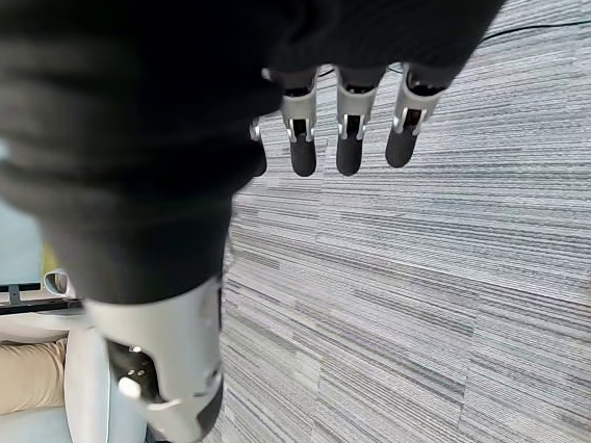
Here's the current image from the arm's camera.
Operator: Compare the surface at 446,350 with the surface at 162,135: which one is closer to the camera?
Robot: The surface at 162,135
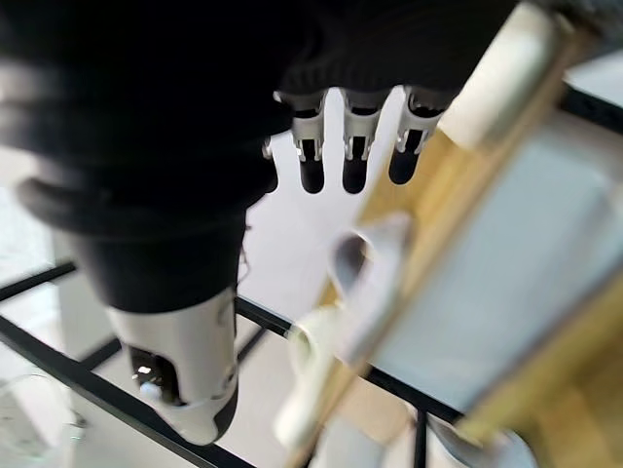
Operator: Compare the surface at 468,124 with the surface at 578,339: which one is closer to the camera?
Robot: The surface at 468,124
